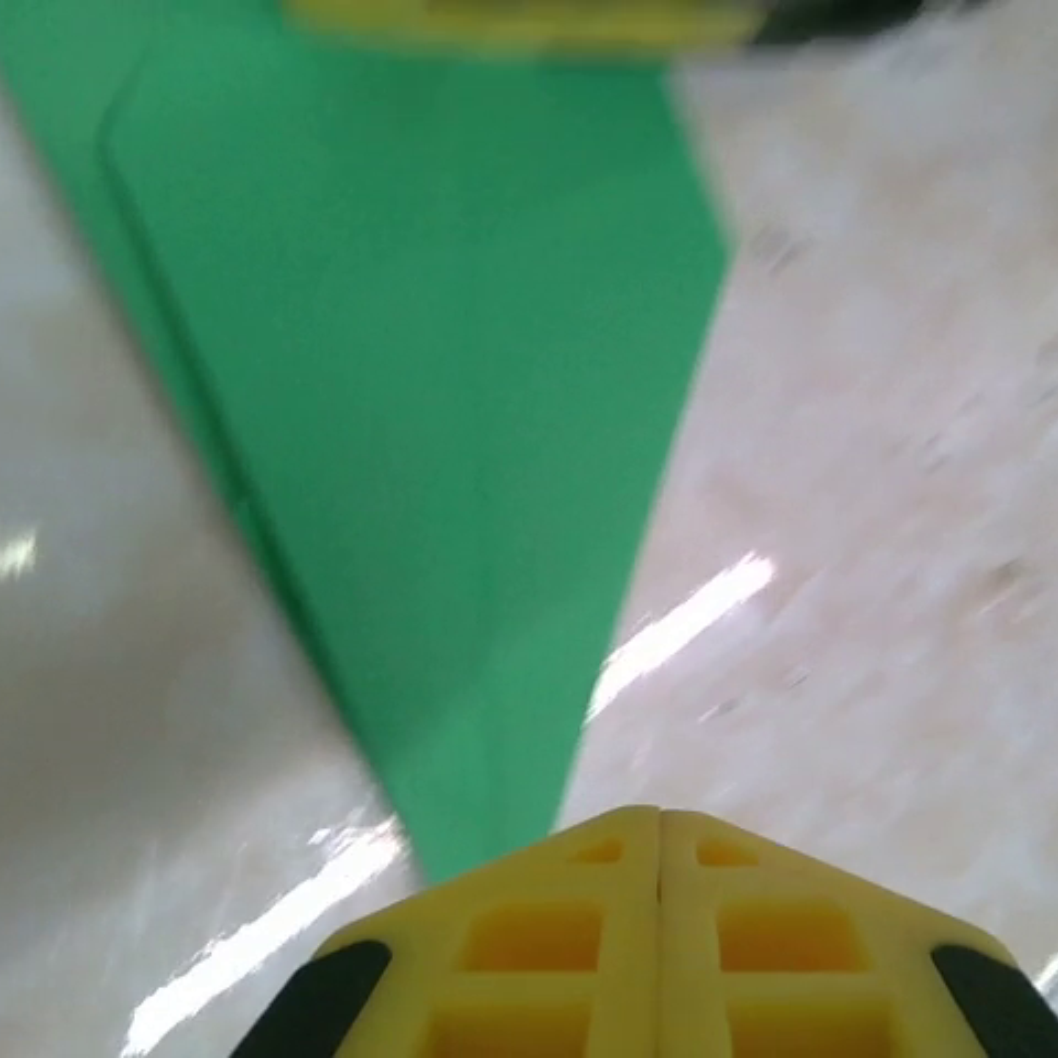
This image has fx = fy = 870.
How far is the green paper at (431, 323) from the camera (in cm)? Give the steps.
Real size ≈ 9.1 cm
Edges: (200, 446), (697, 183)
Size in the image = √((697 − 200)² + (446 − 183)²) = 562 px
Depth = focal length × real size / size in the image = 870 × 9.1 / 562 = 14.1 cm
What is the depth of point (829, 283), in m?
0.167
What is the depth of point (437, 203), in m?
0.131
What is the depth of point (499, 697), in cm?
14.3
